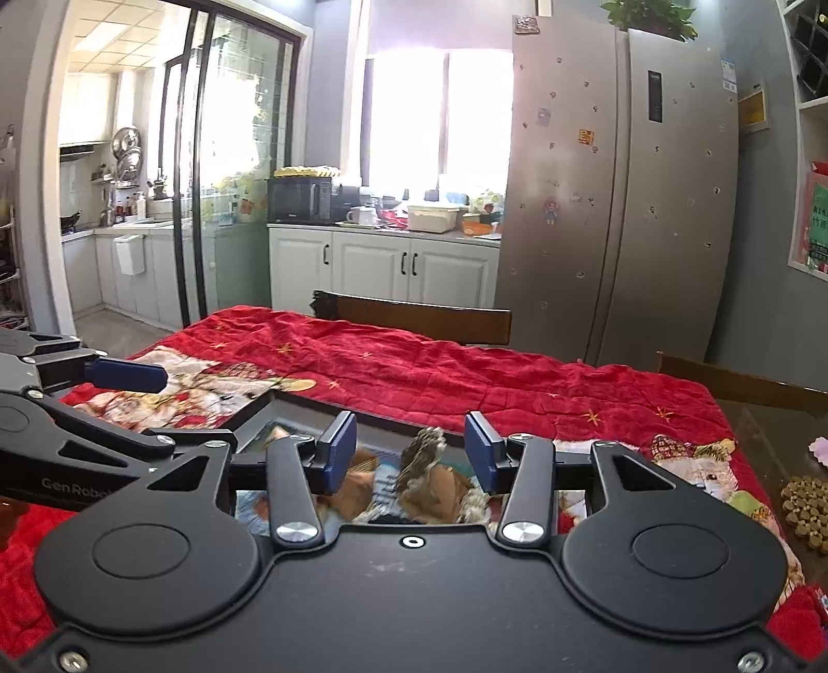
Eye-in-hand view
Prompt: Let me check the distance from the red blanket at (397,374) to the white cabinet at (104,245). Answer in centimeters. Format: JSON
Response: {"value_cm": 354.5}

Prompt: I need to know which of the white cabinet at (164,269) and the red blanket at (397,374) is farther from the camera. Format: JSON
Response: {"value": "white cabinet"}

